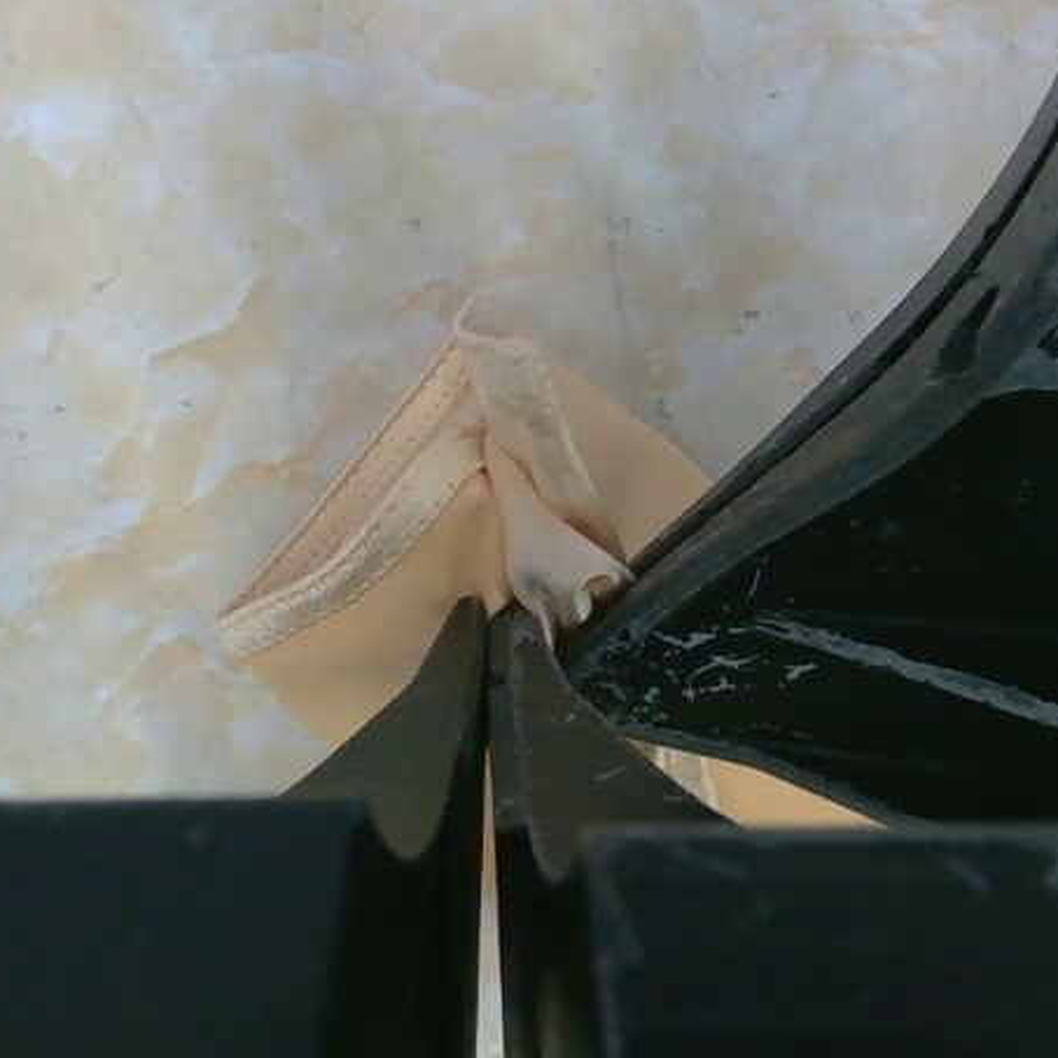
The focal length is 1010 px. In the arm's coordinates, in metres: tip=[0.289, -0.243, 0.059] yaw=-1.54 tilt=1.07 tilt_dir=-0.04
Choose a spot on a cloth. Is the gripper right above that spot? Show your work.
Cloth: pixel (514, 484)
Where the gripper would land: (466, 643)
Error right in the picture ≈ 0.004 m
Error up in the picture ≈ 0.021 m
Picture right, in the arm's axes = (cos(yaw), sin(yaw)) = (cos(-1.54), sin(-1.54)) = (0.031, -1.000)
Picture up, in the arm's axes = (-sin(yaw), cos(yaw)) = (1.000, 0.031)
Move = error right · picture right + error up · picture up = 0.004 · (0.031, -1.000) + 0.021 · (1.000, 0.031) = (0.021, -0.003) m
Goal = tip + move = (0.289, -0.243) + (0.021, -0.003) = (0.310, -0.246) m
Length of the move = √(0.021² + (-0.003)²) = 0.021 m
Lined up (within 0.02 m)? 0.021 ≥ 0.02, so no
